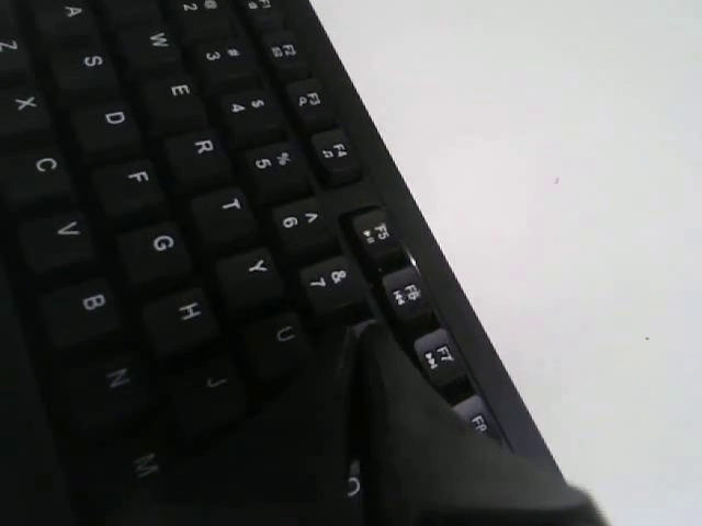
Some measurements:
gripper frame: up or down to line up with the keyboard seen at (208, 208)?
Up.
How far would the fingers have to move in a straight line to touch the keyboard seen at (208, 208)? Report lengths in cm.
~6.1 cm.
